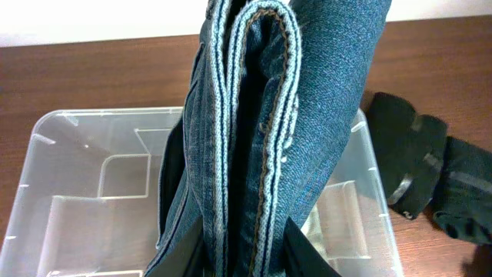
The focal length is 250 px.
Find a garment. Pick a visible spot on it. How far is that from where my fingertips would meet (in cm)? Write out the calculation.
Where the fingertips would meet: pixel (244, 227), depth ≈ 9.5 cm
Garment: pixel (462, 201), depth ≈ 36.7 cm
Ahead = object depth − fingertip depth = 36.7 − 9.5 = 27.2 cm
Right of the fingertips ≈ 32.2 cm
Down from the fingertips ≈ 5.9 cm
Straight-line distance = √(ahead² + right² + down²) = √(27.2² + 32.2² + 5.9²) = 42.6 cm
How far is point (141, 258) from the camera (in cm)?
35.6
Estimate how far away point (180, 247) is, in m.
0.068
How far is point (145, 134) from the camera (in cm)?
33.1
